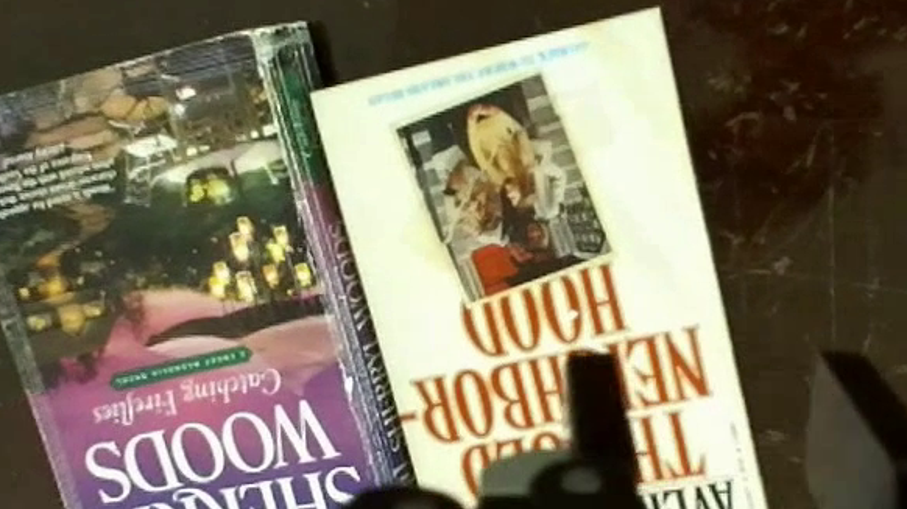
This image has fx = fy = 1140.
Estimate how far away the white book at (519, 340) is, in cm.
37.1
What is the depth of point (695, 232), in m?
0.34
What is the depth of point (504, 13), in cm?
34.2
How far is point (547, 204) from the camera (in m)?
0.35
